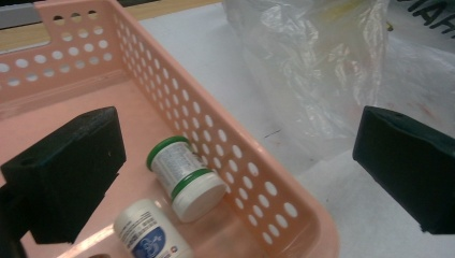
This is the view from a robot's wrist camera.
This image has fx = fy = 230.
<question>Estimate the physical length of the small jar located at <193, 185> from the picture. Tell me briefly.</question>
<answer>It's 63 millimetres long.</answer>
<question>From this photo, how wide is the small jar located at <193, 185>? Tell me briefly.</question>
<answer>32 millimetres or so.</answer>
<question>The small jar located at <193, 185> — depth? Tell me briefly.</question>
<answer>Around 155 millimetres.</answer>
